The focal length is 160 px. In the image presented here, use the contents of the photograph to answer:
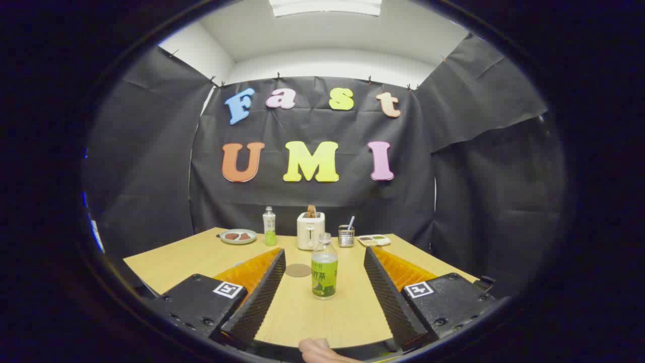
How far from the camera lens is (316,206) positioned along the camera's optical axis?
961 mm

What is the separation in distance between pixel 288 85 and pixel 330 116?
509 mm

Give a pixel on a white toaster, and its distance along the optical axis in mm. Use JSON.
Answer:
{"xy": [310, 231], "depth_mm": 673}

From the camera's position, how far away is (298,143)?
1.017 m

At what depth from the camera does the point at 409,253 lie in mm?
564

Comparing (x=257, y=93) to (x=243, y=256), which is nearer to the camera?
(x=243, y=256)

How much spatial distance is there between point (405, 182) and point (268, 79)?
57.77 inches

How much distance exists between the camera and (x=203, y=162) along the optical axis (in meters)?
0.921

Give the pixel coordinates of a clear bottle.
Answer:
[324, 266]

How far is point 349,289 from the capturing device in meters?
0.338

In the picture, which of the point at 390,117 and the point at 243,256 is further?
the point at 390,117

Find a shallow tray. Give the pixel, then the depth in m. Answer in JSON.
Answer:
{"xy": [374, 240], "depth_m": 0.755}

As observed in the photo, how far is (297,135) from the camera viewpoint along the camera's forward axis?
1021 millimetres

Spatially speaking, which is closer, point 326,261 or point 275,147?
point 326,261

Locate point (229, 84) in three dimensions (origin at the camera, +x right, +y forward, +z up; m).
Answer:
(-0.933, 1.018, 1.096)

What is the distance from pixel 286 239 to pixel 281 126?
0.833 metres

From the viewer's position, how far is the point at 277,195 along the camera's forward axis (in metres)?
0.955

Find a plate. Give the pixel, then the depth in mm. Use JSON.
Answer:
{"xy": [238, 236], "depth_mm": 710}

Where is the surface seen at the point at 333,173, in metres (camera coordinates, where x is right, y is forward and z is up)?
(0.041, 1.001, 0.083)

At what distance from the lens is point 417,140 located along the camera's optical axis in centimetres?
100.1

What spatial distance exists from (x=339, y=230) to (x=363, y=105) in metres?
1.018

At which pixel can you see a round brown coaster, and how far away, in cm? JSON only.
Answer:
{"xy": [298, 270], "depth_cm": 45.3}

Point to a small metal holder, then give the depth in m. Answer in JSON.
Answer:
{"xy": [346, 236], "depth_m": 0.740}
